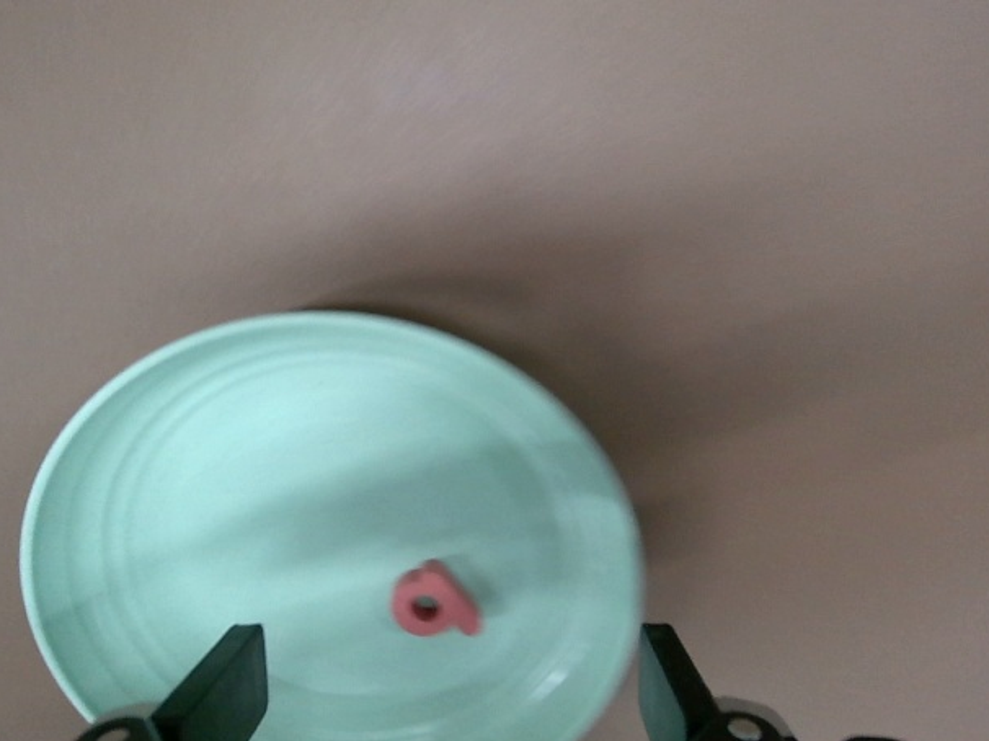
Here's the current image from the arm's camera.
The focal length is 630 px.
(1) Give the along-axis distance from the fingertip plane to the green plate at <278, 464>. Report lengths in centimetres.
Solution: 5.1cm
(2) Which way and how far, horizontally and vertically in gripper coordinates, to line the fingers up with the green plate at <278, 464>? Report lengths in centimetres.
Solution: left: 6.2cm, up: 3.6cm
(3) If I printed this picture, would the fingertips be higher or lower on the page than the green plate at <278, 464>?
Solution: lower
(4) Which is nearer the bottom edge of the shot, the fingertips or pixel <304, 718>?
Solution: pixel <304, 718>
